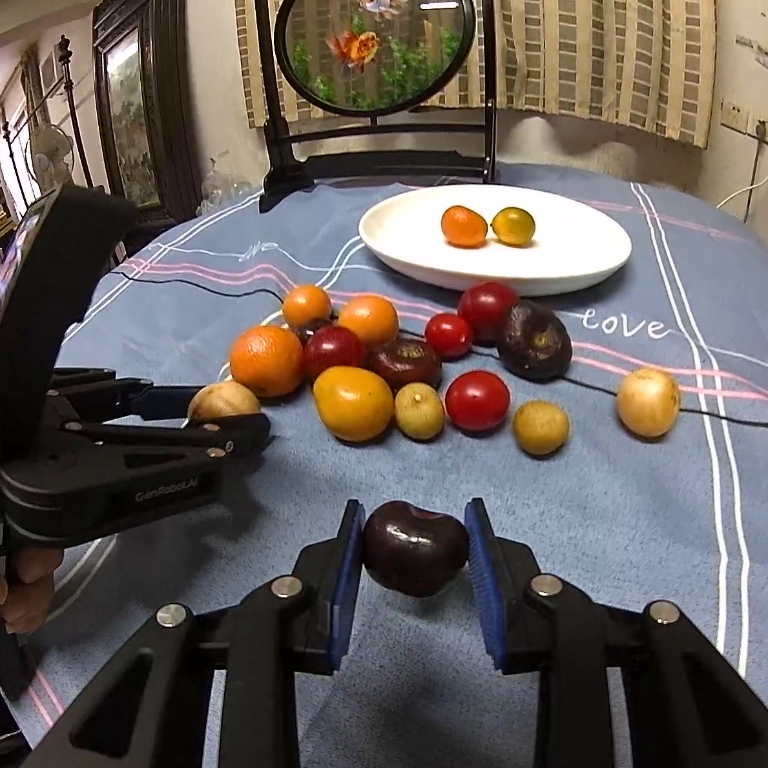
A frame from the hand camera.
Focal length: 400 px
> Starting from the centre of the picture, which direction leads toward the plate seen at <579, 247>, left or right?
right
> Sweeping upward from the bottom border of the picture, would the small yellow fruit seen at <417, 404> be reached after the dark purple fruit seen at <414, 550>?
yes
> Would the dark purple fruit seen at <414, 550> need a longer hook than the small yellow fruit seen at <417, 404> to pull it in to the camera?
no
